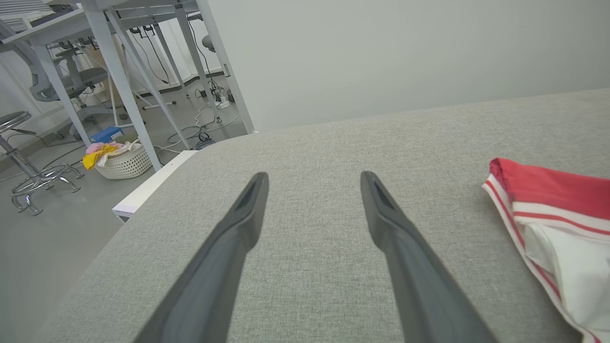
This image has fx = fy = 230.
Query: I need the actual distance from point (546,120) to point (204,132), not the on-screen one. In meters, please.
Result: 1.56
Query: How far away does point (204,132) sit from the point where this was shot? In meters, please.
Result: 1.50
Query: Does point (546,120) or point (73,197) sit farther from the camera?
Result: point (73,197)
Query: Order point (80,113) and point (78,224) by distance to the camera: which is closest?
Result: point (78,224)
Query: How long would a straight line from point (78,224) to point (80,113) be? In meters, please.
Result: 1.79
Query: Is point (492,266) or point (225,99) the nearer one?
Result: point (492,266)
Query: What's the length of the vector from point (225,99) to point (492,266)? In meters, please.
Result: 2.02
